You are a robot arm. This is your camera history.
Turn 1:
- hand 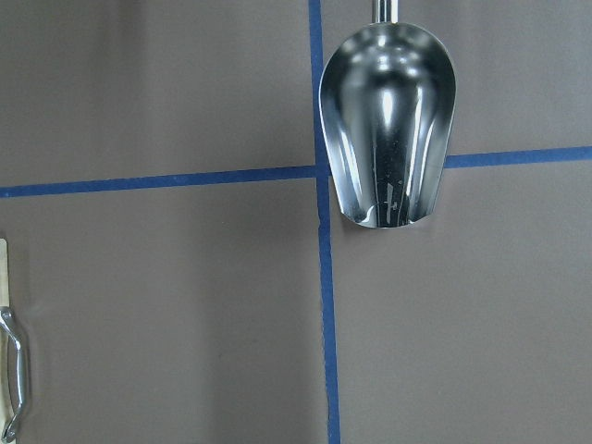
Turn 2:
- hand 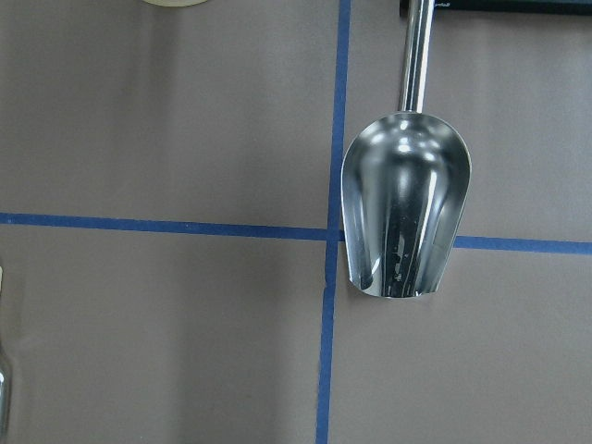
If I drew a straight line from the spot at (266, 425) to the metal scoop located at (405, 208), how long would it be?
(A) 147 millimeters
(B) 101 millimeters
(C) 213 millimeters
(C)

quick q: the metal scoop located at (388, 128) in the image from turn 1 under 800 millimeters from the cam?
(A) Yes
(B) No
(A)

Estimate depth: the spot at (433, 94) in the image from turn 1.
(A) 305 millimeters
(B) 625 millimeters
(A)

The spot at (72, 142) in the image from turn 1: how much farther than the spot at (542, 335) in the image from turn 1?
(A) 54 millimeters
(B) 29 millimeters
(A)

